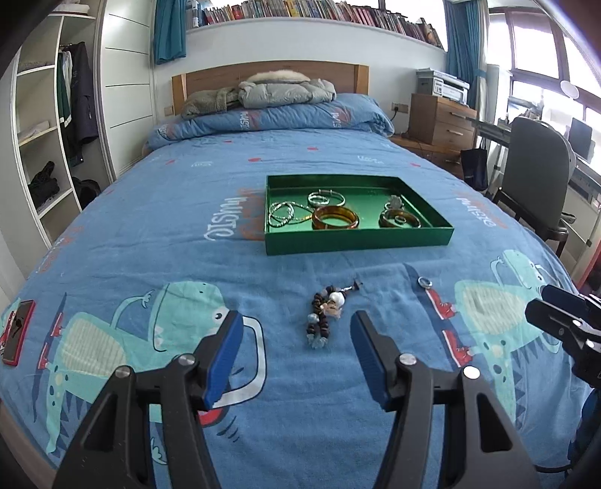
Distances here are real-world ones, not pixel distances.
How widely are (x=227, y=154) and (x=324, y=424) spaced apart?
0.841 metres

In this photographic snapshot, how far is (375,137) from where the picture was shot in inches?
45.71

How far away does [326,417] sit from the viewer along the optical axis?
0.159 metres

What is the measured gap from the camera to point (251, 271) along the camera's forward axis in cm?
28.9

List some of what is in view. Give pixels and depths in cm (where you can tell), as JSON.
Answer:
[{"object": "green tray", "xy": [357, 238], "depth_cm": 30.5}, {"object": "red phone", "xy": [16, 333]}, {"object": "wardrobe", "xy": [56, 124]}, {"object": "wooden nightstand", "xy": [439, 120], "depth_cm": 134.0}, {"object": "chair", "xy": [537, 176]}, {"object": "dark beaded bracelet", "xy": [321, 315]}]

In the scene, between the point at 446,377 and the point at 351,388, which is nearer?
the point at 446,377

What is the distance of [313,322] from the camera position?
0.228 m

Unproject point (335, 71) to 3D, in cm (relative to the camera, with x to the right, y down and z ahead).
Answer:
(30.2, -142.4, 137.3)

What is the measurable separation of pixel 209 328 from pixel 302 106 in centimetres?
136.6

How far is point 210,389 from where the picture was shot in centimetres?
6.5

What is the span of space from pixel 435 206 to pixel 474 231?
0.109 meters

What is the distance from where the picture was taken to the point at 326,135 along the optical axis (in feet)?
3.540

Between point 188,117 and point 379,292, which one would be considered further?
point 188,117

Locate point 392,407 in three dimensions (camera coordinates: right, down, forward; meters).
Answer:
(0.032, 0.052, 0.061)

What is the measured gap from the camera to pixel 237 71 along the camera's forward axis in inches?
51.85

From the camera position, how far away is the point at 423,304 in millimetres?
242

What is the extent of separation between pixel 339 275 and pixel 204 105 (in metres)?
1.351

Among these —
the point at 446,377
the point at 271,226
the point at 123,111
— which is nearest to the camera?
the point at 446,377
